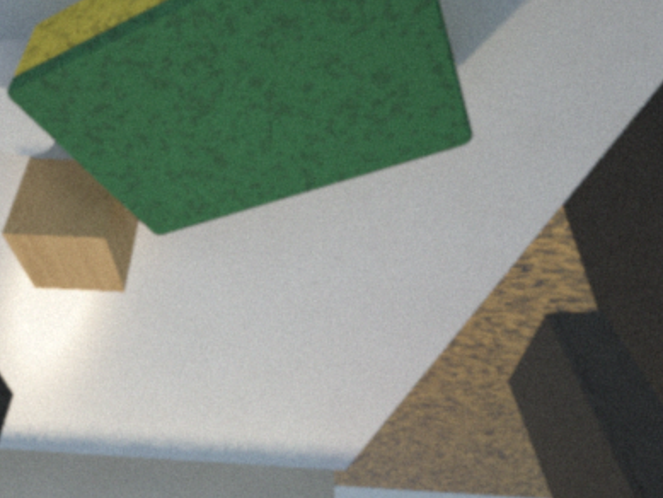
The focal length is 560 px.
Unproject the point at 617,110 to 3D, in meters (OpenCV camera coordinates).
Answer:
(0.088, -0.043, 0.190)

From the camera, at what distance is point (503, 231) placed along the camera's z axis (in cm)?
23.9

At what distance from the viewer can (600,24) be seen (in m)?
0.17

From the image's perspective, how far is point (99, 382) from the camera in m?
0.36

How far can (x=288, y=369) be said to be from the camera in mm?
349

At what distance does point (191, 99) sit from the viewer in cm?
13.9

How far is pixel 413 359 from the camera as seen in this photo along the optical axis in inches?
13.37

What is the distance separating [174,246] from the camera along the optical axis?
0.784 feet

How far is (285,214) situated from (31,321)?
172mm

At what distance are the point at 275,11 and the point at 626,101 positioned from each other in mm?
121

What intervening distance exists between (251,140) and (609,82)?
0.11 metres

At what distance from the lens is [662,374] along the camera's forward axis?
24.81 inches

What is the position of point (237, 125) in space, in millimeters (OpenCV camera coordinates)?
(-25, -33, 147)

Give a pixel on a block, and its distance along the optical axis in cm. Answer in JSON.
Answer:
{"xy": [69, 229], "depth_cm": 17.6}

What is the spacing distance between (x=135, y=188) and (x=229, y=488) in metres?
0.55

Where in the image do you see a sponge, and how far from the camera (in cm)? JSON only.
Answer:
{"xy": [244, 82], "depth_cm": 13.6}
